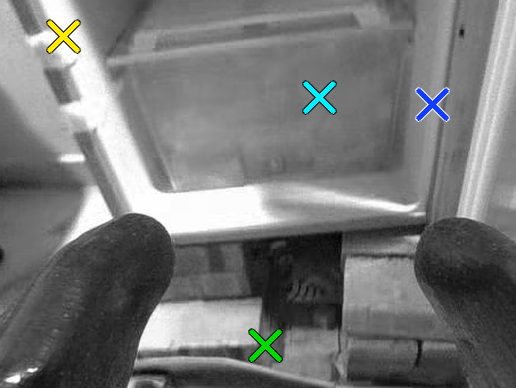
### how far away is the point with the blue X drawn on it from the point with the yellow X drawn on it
~0.404 metres

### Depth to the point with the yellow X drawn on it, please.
~0.499 metres

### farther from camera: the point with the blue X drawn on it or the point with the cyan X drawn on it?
the point with the cyan X drawn on it

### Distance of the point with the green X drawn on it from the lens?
~0.749 metres

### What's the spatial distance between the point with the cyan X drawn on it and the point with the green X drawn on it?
~0.401 metres

